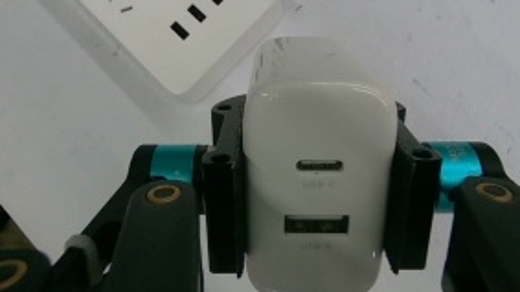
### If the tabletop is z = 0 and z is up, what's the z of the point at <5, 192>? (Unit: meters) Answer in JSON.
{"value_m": 0.000}

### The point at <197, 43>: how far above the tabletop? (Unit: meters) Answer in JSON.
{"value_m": 0.028}

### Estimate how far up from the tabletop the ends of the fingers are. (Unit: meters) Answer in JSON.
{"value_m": 0.130}

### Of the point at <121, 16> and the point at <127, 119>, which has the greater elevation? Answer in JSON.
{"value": "point at <121, 16>"}

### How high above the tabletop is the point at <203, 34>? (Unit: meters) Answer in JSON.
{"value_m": 0.028}

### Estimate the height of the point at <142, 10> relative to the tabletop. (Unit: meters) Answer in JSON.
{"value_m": 0.028}

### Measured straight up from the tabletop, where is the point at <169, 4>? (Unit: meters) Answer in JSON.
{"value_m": 0.028}

